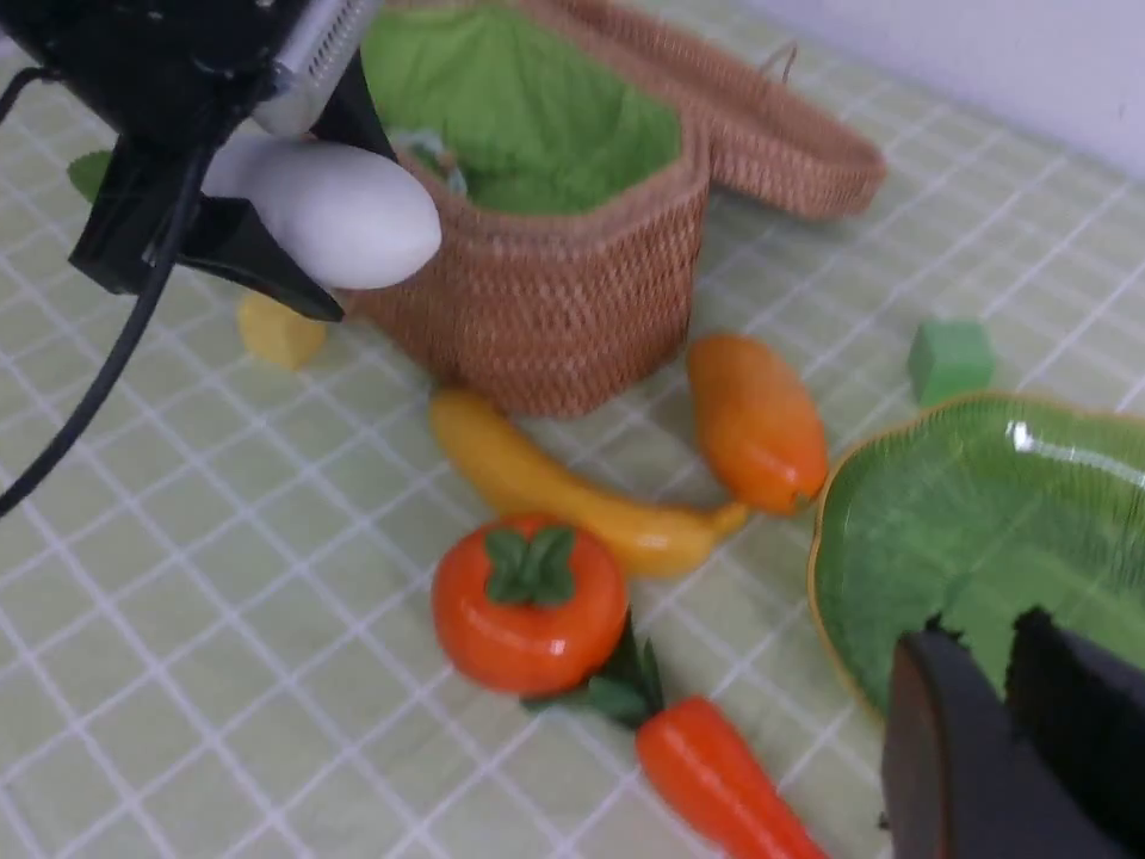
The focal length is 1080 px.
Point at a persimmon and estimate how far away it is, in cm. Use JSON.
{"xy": [530, 592], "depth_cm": 46.0}
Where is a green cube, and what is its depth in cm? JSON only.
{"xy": [948, 353], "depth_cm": 61.6}
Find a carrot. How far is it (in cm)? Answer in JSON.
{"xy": [705, 773], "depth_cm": 44.1}
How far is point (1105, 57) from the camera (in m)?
0.742
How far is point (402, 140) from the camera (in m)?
0.699
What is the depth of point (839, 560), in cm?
52.9
